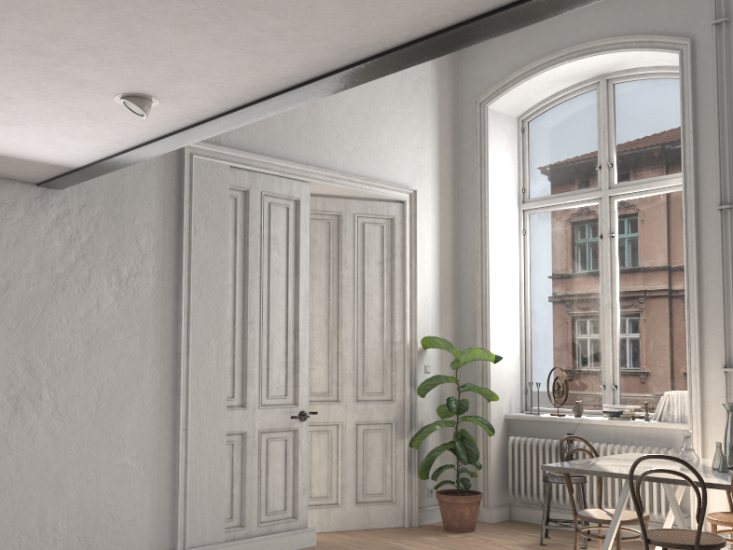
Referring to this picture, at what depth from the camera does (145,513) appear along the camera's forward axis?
5.29 meters

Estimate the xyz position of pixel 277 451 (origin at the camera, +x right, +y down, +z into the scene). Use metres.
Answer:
(-0.67, 1.32, 6.14)

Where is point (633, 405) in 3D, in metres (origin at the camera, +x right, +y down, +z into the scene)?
(2.18, 1.07, 6.77)

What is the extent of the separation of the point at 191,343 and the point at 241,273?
68 centimetres

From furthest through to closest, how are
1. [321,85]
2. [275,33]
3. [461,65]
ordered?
[461,65]
[321,85]
[275,33]

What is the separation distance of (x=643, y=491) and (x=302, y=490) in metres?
2.64

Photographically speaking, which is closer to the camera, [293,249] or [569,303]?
[293,249]

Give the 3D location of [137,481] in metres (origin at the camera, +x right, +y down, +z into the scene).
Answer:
(-1.48, 1.34, 5.27)

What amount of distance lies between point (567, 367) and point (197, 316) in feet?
11.4

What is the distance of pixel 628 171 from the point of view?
7.15 metres

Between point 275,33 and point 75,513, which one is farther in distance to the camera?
point 75,513

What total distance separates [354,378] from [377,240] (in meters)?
1.21

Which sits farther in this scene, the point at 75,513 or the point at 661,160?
the point at 661,160

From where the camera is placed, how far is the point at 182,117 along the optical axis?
144 inches

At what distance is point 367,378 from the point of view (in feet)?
23.1

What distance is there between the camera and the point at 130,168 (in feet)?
17.8

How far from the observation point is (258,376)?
605 cm

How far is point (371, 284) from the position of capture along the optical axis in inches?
281

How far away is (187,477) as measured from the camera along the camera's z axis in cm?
552

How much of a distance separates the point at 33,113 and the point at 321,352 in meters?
3.74

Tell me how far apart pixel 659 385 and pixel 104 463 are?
14.3 ft

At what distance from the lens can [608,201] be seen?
7210 mm

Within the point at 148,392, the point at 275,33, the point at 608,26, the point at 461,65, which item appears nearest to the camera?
the point at 275,33
